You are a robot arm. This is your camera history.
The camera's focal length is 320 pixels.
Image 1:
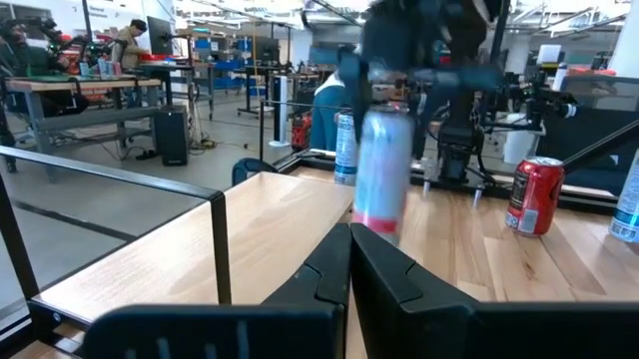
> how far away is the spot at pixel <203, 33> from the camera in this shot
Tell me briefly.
Maybe 421.0 cm.
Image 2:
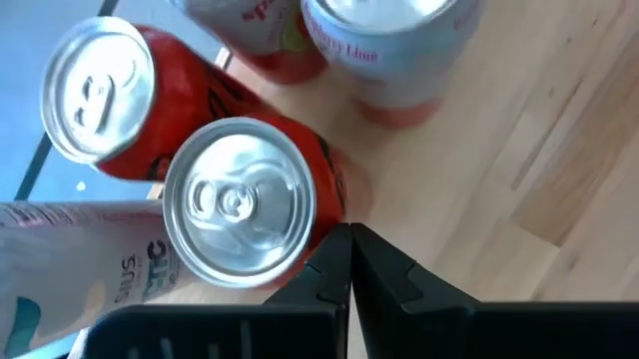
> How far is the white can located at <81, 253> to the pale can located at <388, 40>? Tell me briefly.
13.4 cm
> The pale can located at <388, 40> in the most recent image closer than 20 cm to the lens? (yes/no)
Yes.
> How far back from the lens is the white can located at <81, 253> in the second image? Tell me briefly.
Close to 12.1 cm.
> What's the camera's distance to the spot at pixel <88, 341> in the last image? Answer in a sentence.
It's 3.6 cm away.
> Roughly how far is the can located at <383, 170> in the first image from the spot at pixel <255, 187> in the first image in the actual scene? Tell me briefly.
About 28.2 cm, straight-line.
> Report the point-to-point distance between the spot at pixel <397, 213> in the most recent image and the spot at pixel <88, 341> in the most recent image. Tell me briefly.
Roughly 18.8 cm.
